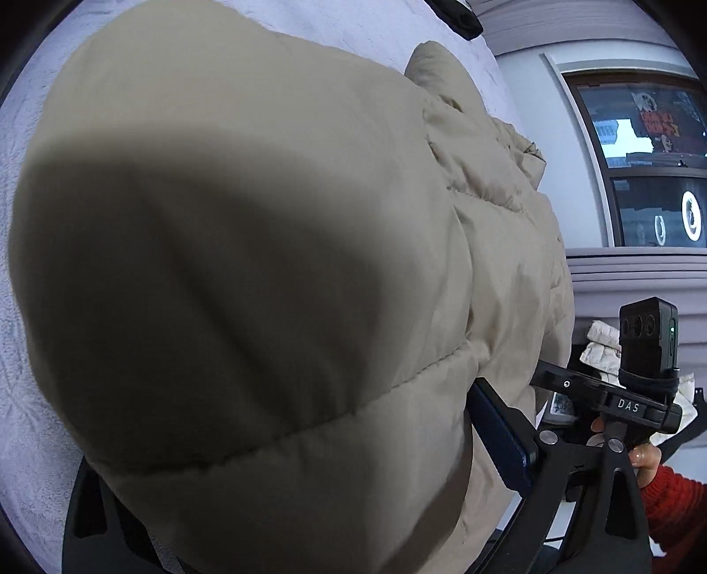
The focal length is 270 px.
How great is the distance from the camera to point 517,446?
63 millimetres

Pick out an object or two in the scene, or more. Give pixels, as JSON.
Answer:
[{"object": "jacket", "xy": [264, 221]}, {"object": "dark glass-fronted cabinet", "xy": [653, 154]}, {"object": "white quilted garment", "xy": [601, 349]}]

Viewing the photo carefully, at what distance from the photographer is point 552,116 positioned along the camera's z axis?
0.749 meters

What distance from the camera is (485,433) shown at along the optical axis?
0.085 metres

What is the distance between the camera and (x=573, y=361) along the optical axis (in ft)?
3.025

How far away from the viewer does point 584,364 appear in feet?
2.787

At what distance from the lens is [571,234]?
0.959 m

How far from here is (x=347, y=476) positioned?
0.178ft

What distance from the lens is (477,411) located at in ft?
0.308
